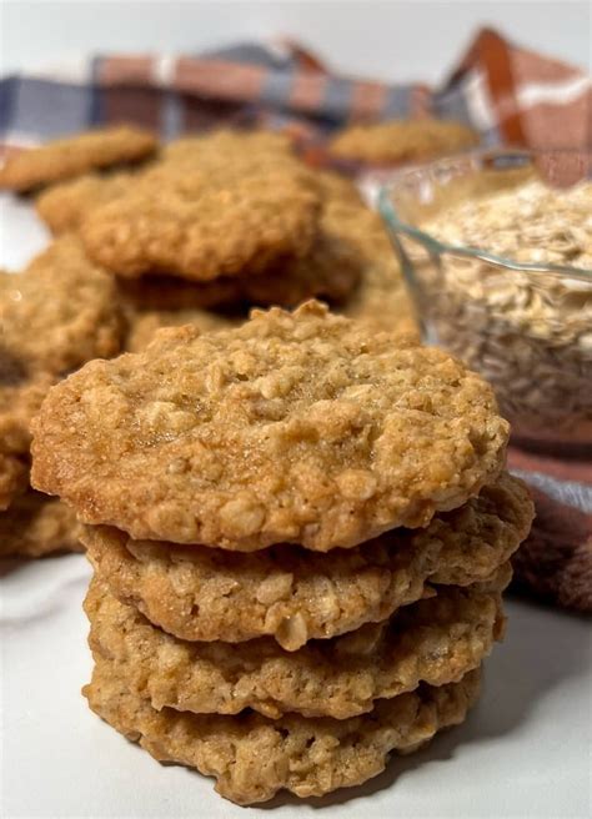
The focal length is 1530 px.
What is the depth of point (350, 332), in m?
0.273
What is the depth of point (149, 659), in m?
0.242
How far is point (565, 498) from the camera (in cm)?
29.3
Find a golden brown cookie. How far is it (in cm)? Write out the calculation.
Position in the image: (269, 433)
Opposite edges: (36, 445), (505, 426)
Span in pixels = sqrt((505 - 36)**2 + (445 - 426)**2) = 469 px
Actual span ~ 7.3 cm
Depth = focal length * actual span / span in pixels = 1530 * 7.3 / 469 = 23.8 cm
